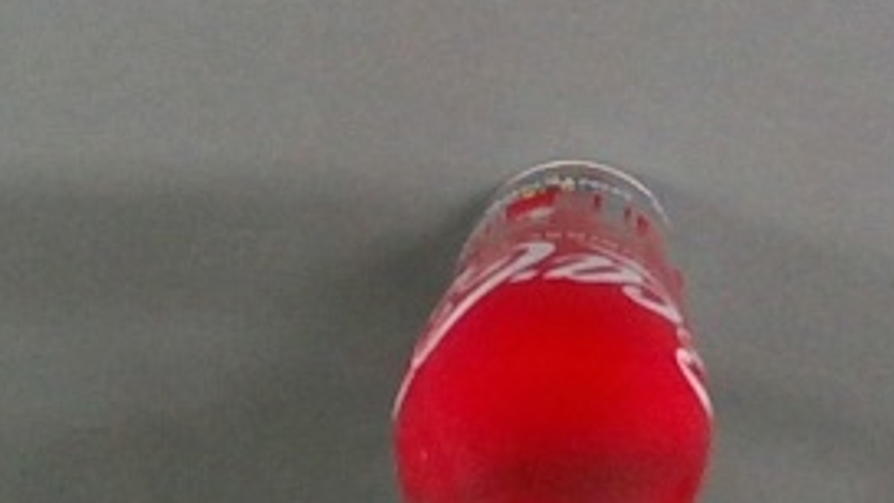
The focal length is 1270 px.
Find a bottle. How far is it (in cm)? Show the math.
Position in the image: (553, 402)
Endpoints: (402, 491), (695, 491)
Size in pixels = 695 - 402 = 293 px
Real size ≈ 3.9 cm
Distance from the camera = focal length * real size / size in pixels = 1270 * 3.9 / 293 = 16.9 cm
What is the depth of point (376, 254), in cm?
30.8
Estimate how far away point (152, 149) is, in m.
0.304
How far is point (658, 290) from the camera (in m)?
0.210
